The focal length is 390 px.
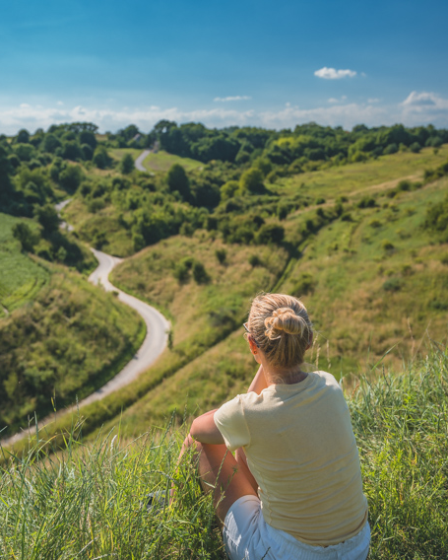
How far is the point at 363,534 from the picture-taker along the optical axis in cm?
208

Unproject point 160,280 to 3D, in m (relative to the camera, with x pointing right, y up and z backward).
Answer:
(-7.95, -0.12, -47.28)

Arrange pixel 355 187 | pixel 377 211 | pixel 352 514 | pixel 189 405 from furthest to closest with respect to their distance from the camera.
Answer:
pixel 355 187 → pixel 377 211 → pixel 189 405 → pixel 352 514

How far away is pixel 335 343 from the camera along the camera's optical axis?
84.2 ft

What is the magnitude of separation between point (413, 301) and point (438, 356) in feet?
81.2

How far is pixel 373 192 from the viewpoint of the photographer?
5289 cm

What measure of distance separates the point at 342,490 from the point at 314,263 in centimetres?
3700

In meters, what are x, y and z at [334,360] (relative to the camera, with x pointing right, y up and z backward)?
(6.61, -4.88, -23.63)

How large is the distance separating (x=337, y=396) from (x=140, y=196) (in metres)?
74.5

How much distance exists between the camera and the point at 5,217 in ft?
159

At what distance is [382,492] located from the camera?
261 centimetres

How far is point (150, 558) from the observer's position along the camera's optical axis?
1937 millimetres

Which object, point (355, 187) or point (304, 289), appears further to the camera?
point (355, 187)

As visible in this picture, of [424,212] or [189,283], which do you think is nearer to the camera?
[424,212]

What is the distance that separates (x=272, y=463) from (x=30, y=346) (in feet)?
96.7

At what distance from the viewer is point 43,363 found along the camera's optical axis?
2633 cm

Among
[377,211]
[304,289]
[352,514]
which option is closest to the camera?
[352,514]

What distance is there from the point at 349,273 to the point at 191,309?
15.4 meters

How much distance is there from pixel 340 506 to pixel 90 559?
1.28 metres

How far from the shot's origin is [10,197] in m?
54.2

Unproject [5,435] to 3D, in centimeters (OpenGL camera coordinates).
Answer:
(-1306, -928, -2205)

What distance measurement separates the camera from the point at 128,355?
3176 cm

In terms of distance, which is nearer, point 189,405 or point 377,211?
point 189,405
